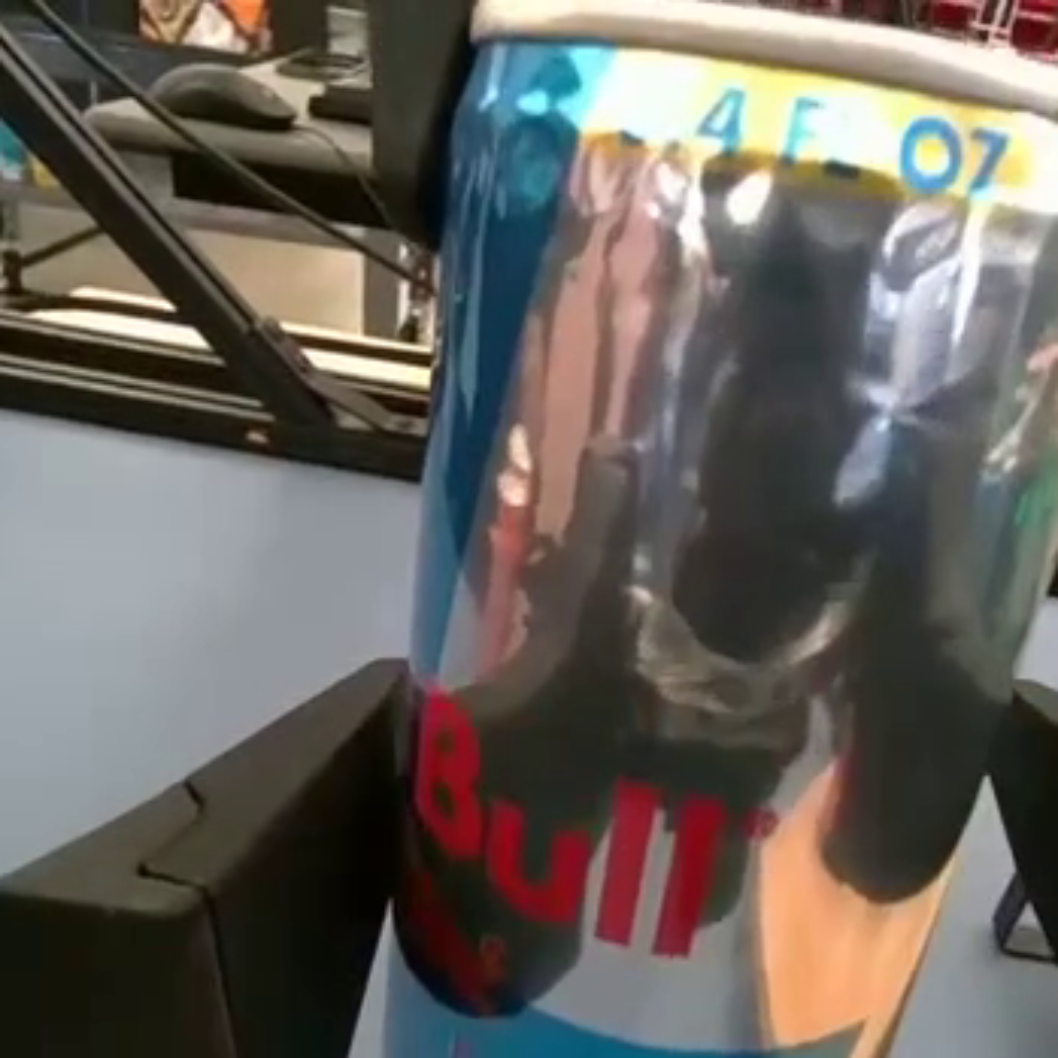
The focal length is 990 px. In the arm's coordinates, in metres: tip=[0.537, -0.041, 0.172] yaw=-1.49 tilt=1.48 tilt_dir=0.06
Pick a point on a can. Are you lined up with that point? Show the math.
Can: at (801, 225)
Going straight down, the gripper lands: below the picture
Error right in the picture ≈ -0.010 m
Error up in the picture ≈ -0.027 m, after correcting for the viewing angle (in raw pixels, the point is above the landing spot)
Picture right, in the arm's axes = (cos(yaw), sin(yaw)) = (cos(-1.49), sin(-1.49)) = (0.081, -0.997)
Picture up, in the arm's axes = (-sin(yaw), cos(yaw)) = (0.997, 0.081)
Move = error right * picture right + error up * picture up = -0.010 * (0.081, -0.997) + (-0.027) * (0.997, 0.081) = (-0.028, 0.008) m
Goal = tip + move = (0.537, -0.041) + (-0.028, 0.008) = (0.509, -0.033) m
Distance to move = sqrt((-0.028)^2 + 0.008^2) = 0.029 m
Lined up (within 0.02 m)? 0.029 >= 0.02, so no
